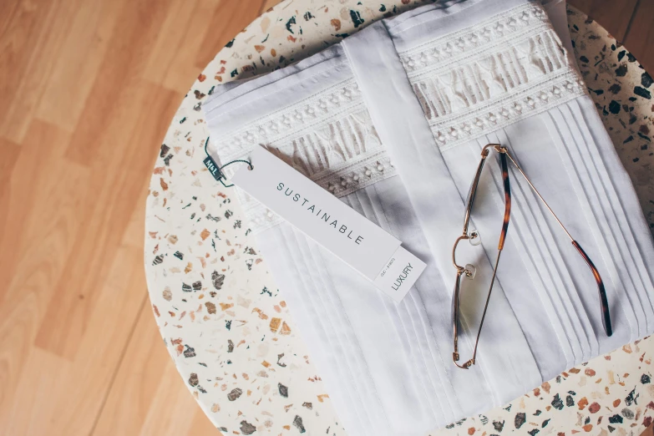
Operator: Please, the length of the hang tag located at (330, 222)? A rough figure will do.
Robot: 0.13 metres.
Operator: Estimate depth: the eyeglasses. A rough figure will do.
Robot: 0.35 metres.
Operator: Estimate the distance that separates the eyeglasses located at (500, 245) and the hang tag located at (330, 222). A rough figure will do.
Robot: 0.10 metres.
